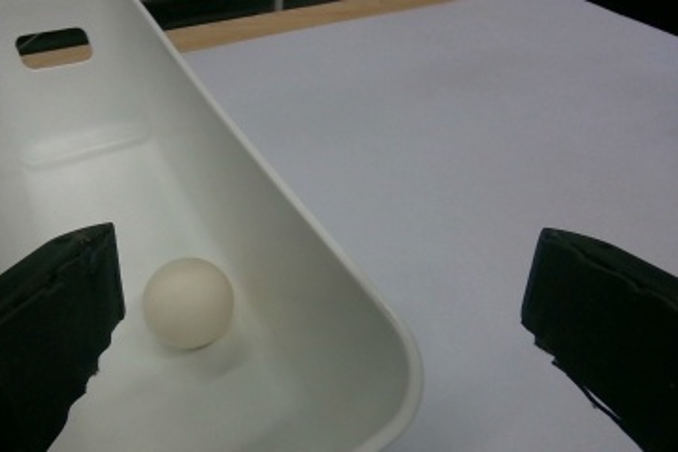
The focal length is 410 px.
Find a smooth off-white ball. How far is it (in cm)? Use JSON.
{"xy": [189, 296], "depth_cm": 17.3}
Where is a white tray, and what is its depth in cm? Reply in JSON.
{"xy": [91, 142], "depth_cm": 28.5}
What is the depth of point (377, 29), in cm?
45.5
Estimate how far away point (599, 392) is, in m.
0.07
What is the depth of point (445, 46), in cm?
43.6
